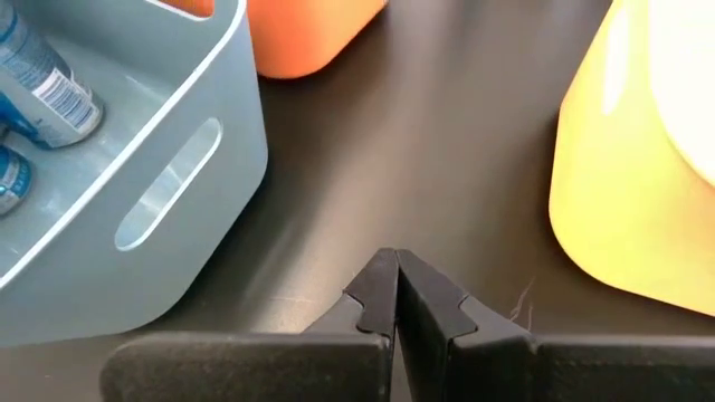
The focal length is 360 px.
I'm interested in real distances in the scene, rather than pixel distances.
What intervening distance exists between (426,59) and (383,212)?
0.452 feet

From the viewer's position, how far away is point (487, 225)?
233 mm

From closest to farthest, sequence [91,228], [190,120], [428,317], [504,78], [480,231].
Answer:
[428,317] < [91,228] < [190,120] < [480,231] < [504,78]

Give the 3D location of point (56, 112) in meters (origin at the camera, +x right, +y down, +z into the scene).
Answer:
(-0.195, -0.059, 0.229)

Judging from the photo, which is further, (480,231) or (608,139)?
(480,231)

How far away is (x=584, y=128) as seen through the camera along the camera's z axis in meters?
0.18

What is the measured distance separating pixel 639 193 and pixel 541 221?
0.296 feet

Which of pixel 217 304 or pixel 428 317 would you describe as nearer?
pixel 428 317

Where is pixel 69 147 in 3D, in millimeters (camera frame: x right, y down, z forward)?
(-207, -40, 254)

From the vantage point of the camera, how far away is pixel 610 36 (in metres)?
0.18

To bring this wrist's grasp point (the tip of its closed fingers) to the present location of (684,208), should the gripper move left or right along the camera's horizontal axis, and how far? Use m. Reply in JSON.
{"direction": "right", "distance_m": 0.109}

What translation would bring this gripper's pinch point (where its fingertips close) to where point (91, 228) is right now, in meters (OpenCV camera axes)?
(-0.098, -0.011, 0.007)

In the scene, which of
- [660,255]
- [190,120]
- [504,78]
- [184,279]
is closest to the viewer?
[190,120]

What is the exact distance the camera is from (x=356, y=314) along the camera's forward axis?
0.216 ft

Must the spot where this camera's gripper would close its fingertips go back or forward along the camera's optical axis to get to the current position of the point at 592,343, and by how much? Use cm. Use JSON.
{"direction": "back", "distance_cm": 7.4}

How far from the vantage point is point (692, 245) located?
144 mm

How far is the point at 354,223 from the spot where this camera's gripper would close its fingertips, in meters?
0.12

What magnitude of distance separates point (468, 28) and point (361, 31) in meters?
0.09

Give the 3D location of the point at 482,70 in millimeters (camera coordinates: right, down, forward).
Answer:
(96, -106, 285)

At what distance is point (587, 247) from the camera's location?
0.644 ft

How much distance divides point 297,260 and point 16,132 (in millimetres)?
207

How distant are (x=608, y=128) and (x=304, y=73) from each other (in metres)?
0.20

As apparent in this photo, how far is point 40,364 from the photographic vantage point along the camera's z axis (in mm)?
200

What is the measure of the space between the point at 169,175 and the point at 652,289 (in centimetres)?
29.8

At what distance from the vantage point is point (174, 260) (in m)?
0.18

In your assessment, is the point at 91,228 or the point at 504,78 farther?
the point at 504,78

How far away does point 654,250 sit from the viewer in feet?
0.53
